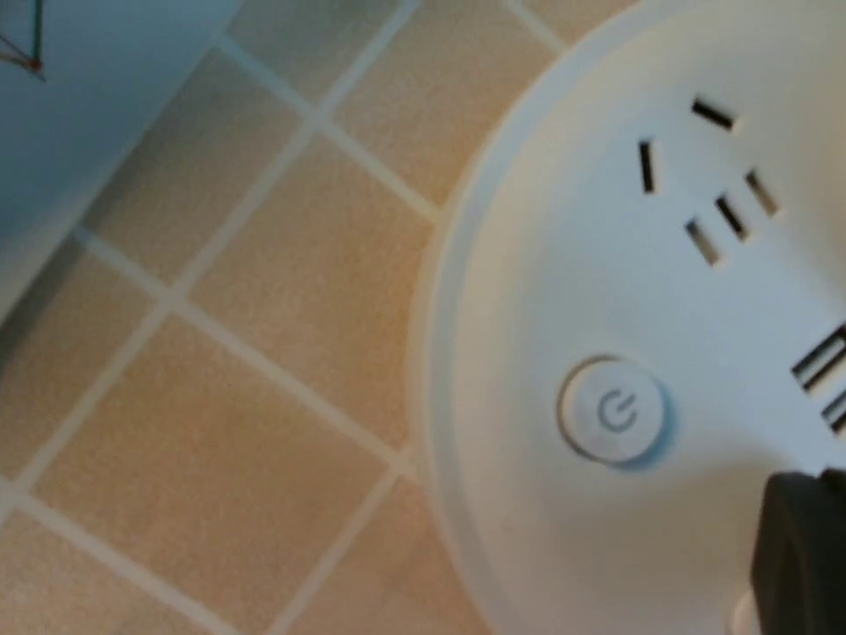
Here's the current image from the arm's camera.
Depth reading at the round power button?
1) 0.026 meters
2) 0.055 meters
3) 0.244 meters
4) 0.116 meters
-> 4
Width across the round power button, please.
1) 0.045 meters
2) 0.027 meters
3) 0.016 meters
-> 3
